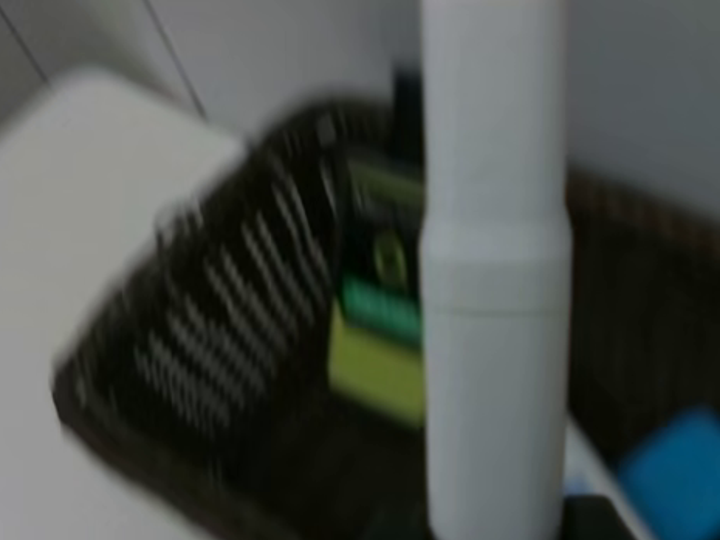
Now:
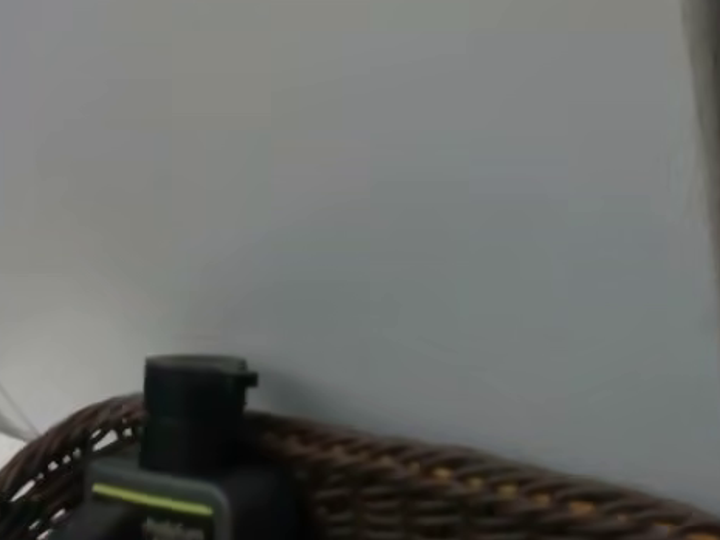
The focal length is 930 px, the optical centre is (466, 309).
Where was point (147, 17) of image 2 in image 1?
out of view
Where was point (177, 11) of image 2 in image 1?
out of view
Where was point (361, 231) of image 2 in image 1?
[571, 28]
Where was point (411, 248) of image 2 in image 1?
[609, 47]
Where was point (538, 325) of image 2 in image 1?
[693, 119]
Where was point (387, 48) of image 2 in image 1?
out of view
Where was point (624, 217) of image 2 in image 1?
out of view
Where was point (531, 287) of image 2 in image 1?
[698, 91]
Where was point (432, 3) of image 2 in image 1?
out of view
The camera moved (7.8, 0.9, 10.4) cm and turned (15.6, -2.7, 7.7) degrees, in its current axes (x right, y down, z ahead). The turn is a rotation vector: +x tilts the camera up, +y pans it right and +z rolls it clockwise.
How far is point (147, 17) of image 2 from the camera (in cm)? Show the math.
Match in image 1: out of view, so can't triangulate
Depth by eye ~ 25.8 cm
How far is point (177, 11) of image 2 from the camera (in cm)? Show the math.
Match in image 1: out of view, so can't triangulate
Depth by eye ~ 25.1 cm
